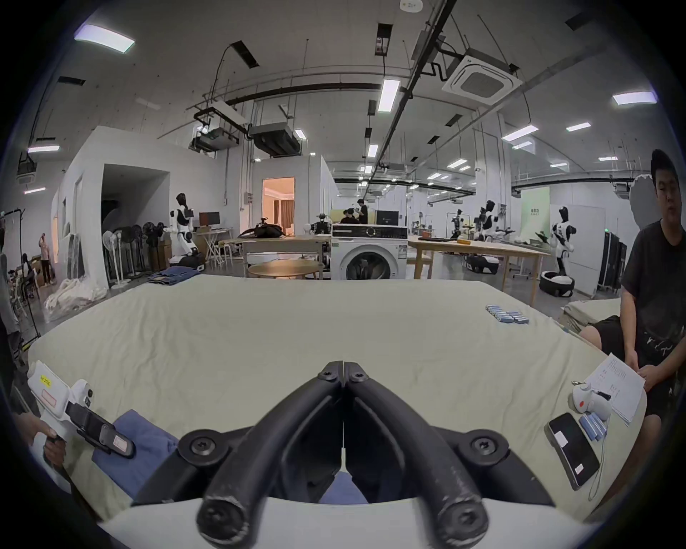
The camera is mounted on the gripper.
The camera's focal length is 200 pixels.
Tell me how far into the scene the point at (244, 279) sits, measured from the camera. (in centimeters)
Estimated at 100.4 centimeters.
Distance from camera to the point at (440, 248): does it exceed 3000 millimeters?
No
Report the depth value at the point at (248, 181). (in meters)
5.658 meters.
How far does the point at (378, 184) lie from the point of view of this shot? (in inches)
Its depth is about 301.9 inches.
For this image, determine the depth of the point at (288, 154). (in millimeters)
Approximately 5682 millimeters.
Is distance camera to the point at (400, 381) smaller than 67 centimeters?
Yes
